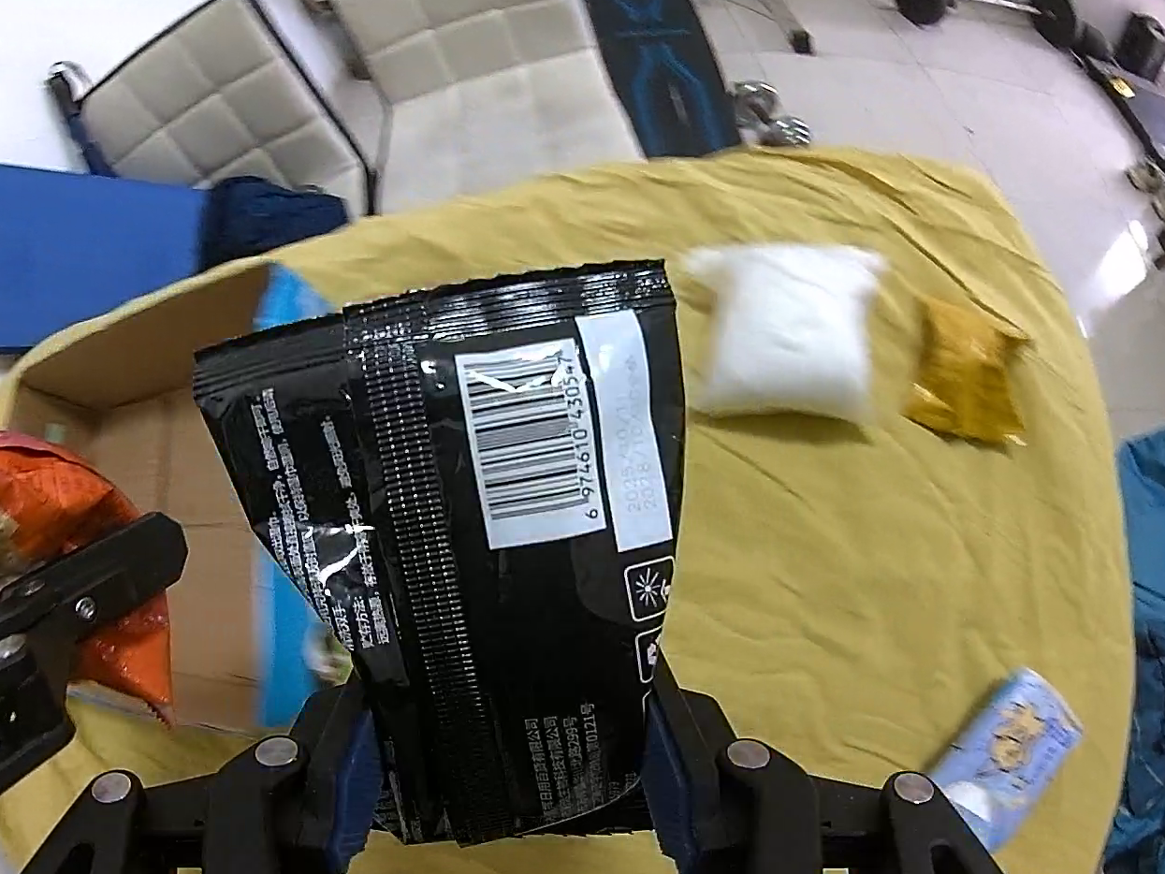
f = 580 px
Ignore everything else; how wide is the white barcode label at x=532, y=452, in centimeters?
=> Probably around 1.8cm.
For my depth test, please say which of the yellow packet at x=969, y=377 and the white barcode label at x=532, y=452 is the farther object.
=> The yellow packet sits farther back.
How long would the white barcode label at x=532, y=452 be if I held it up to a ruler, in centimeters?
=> About 2.9cm.
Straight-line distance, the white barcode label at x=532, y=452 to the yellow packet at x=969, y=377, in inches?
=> Close to 12.2in.
